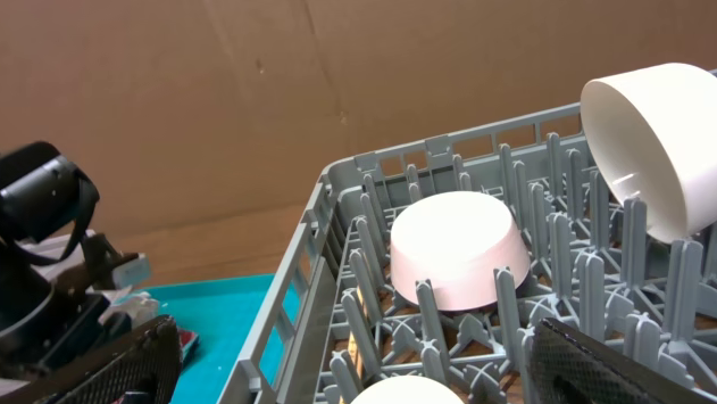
pixel column 626, row 378 depth (from camera) - 6.4 centimetres
pixel column 602, row 232 / pixel column 33, row 68 distance - 87.6 centimetres
larger camera distance pixel column 626, row 362 or pixel column 602, row 232 - Pixel column 602, row 232
measured distance pixel column 626, row 362 to pixel column 225, row 163 - 66.1 centimetres
pixel column 681, row 202 / pixel column 617, row 305 distance - 9.1 centimetres
pixel column 681, row 202 distance to camera - 20.7 centimetres
depth to pixel column 33, row 68 - 62.6 centimetres
closest to lens, pixel column 225, row 163 or pixel column 617, row 305 - Pixel column 617, row 305
